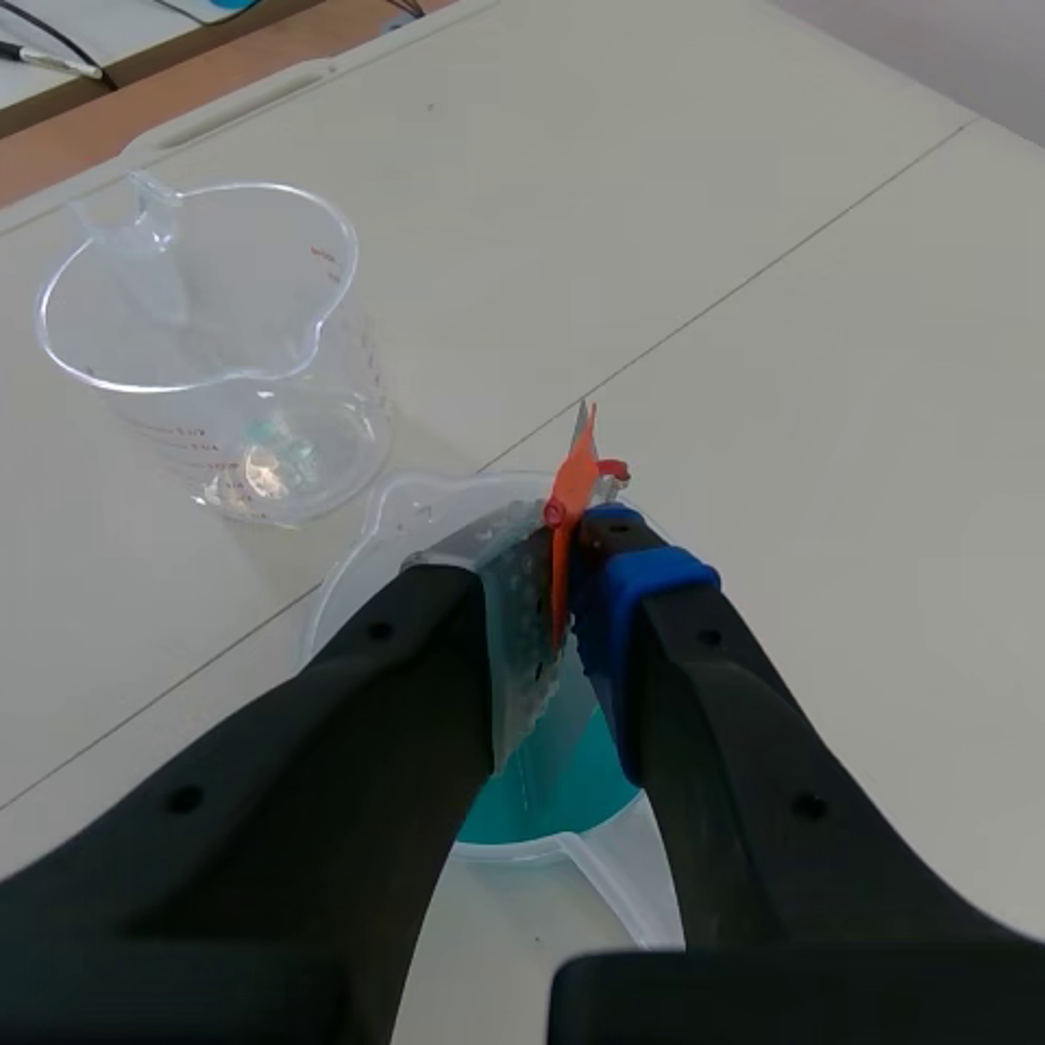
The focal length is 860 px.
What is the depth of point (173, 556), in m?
0.303
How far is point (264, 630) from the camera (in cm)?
28.9
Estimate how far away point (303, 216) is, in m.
0.286
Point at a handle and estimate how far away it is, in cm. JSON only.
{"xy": [236, 107], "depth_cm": 44.3}
